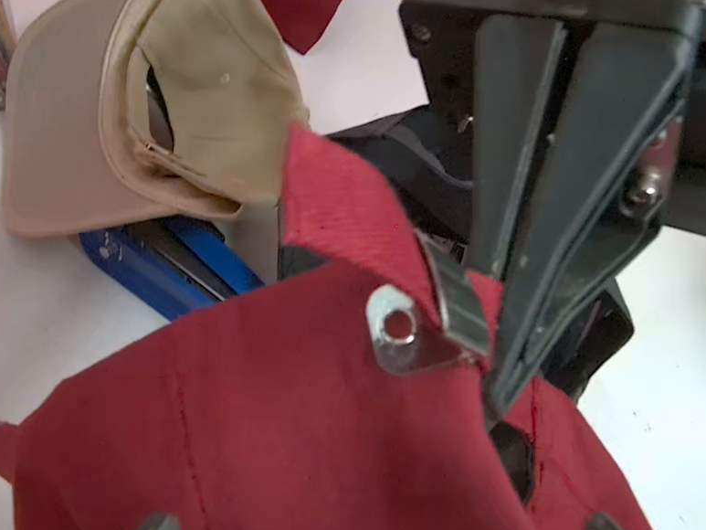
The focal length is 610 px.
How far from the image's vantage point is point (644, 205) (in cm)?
15.6

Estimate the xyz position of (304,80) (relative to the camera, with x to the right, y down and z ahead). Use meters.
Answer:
(-0.043, -0.158, 0.547)

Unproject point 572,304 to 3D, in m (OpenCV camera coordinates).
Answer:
(0.052, 0.008, 0.146)

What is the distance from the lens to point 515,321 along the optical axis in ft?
0.407

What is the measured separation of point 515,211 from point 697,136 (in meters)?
0.059

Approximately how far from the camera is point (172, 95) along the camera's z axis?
1.454 ft

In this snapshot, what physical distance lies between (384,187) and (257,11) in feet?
1.346

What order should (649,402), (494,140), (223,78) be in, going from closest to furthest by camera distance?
1. (494,140)
2. (649,402)
3. (223,78)

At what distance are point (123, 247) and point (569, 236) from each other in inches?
12.49

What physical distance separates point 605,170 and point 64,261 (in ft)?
1.190

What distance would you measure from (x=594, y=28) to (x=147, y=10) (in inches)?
14.21

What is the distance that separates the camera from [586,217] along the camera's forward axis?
128mm

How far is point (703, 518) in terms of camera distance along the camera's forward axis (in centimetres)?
39.9

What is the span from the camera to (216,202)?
358mm

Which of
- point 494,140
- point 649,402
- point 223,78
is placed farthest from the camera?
point 223,78

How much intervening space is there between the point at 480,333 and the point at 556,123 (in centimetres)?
5.7

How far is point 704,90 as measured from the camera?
5.43 inches

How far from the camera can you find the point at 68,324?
1.238 feet

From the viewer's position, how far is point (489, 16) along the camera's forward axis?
145mm

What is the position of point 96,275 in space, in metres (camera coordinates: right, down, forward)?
(-0.162, 0.004, 0.398)

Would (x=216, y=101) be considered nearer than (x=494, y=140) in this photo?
No

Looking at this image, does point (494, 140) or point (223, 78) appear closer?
point (494, 140)
